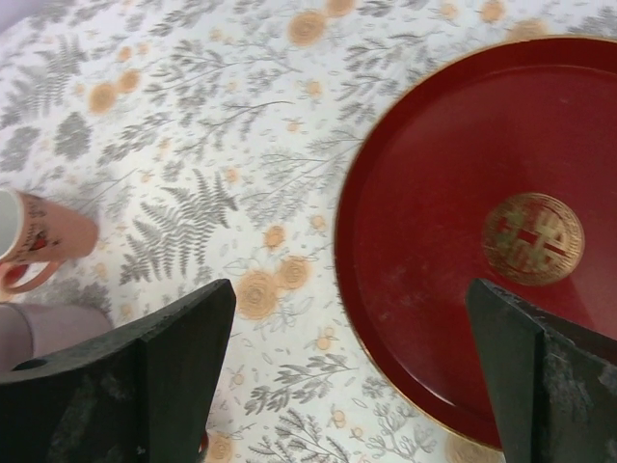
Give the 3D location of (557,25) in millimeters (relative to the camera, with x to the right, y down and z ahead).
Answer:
(202, -168, 318)

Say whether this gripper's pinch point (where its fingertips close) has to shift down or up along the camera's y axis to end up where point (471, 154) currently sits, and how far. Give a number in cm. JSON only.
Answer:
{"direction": "up", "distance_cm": 8.3}

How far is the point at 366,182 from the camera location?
0.358m

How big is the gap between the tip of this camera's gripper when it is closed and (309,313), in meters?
0.225

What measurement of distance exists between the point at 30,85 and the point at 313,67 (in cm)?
39.7

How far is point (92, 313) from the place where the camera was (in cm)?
44.5

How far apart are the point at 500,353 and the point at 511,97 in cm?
27.7

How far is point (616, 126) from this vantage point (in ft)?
0.941

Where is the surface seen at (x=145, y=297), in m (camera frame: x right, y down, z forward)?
(-0.165, 0.067, 0.442)

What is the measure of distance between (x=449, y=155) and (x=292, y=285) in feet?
0.579

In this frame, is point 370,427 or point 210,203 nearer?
point 370,427

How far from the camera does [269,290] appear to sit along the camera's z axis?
386 mm

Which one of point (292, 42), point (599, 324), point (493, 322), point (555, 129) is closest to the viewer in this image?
point (493, 322)

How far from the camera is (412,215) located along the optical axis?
1.114 ft

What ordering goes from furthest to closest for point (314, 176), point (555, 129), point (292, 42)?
point (292, 42)
point (314, 176)
point (555, 129)

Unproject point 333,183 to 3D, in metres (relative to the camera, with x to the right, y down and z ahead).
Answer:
(0.023, -0.043, 0.377)

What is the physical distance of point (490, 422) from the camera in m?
0.289

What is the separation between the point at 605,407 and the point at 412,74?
34.7cm

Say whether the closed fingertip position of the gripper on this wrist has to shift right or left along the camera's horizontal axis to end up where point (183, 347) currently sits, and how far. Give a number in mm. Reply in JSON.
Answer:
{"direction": "left", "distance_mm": 47}

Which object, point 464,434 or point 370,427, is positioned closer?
point 464,434

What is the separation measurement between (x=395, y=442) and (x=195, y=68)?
41.7 cm

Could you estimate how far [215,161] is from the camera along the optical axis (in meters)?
0.434

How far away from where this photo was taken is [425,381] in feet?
1.031

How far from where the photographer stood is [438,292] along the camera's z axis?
0.321 metres

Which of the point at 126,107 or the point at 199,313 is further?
the point at 126,107

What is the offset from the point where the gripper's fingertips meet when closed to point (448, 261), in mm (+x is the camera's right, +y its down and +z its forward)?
(97, 4, 173)

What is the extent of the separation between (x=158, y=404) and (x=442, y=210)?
27.9 cm
